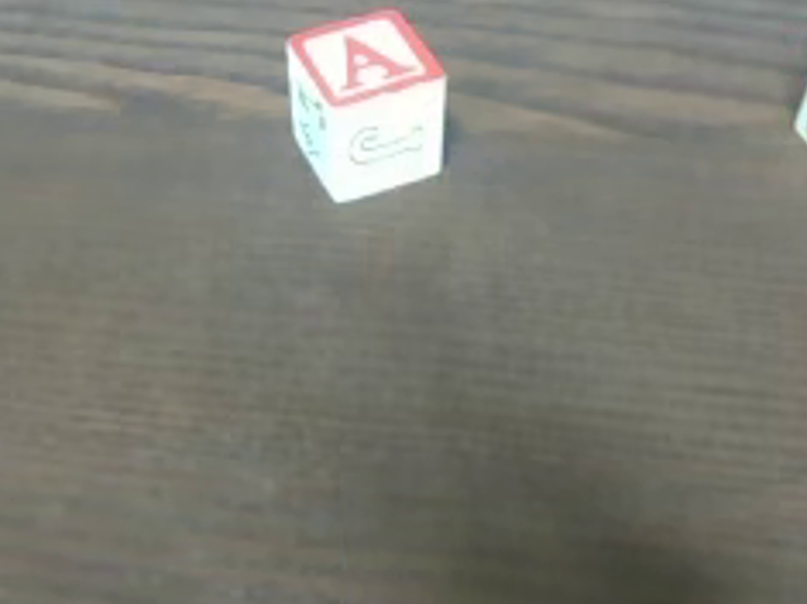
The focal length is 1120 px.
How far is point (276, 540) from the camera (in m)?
0.223
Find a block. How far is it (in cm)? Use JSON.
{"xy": [365, 77], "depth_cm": 25.8}
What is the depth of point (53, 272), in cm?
26.5
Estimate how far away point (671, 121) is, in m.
0.292
